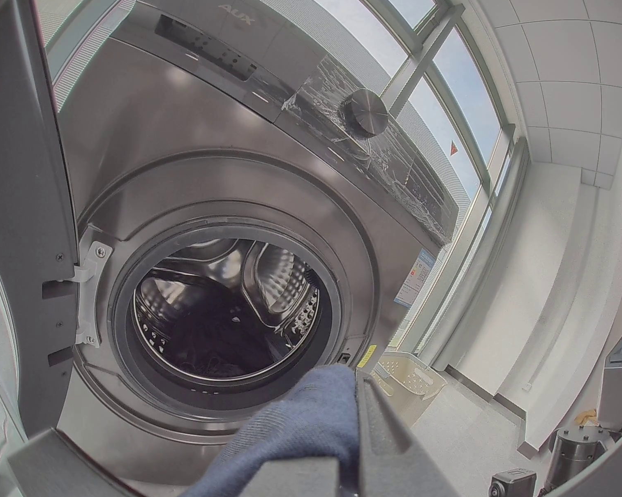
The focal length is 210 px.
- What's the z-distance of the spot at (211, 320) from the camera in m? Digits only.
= 0.50
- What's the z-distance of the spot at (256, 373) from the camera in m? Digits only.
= 0.38
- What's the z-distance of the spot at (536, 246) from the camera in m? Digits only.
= 1.46
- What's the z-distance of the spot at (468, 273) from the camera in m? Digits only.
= 1.73
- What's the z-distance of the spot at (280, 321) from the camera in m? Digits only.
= 0.64
